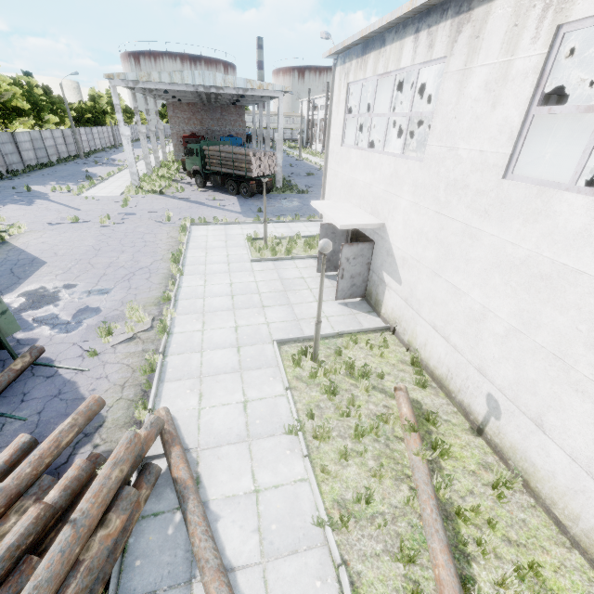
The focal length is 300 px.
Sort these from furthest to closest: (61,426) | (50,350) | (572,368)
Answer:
(50,350), (61,426), (572,368)

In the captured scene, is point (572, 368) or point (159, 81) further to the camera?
point (159, 81)

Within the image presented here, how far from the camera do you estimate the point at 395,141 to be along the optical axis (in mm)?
13648

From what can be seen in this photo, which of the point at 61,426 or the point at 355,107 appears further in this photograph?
the point at 355,107

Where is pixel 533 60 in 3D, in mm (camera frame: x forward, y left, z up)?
(4664, -3709, 3709)

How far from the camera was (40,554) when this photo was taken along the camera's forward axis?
13.4 ft

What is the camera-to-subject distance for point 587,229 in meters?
4.16

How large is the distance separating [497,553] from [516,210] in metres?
5.51

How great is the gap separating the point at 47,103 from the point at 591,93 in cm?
5975

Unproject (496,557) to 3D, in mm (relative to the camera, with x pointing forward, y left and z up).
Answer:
(4555, -3053, -3992)

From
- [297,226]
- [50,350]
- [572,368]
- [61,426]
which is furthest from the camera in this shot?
[297,226]

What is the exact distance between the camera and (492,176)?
5.54 metres

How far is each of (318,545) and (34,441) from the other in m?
5.20

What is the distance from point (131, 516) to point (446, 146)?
9.12m

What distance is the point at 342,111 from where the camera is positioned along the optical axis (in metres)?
11.6

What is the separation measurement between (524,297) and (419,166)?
4.13 m

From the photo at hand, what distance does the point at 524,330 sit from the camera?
518 centimetres

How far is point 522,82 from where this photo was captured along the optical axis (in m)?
4.86

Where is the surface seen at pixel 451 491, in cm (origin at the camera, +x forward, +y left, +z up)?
(536, -279, -351)

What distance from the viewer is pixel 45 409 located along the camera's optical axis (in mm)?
6500

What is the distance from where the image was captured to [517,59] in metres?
4.90

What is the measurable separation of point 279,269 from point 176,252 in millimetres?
4879

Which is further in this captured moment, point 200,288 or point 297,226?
point 297,226
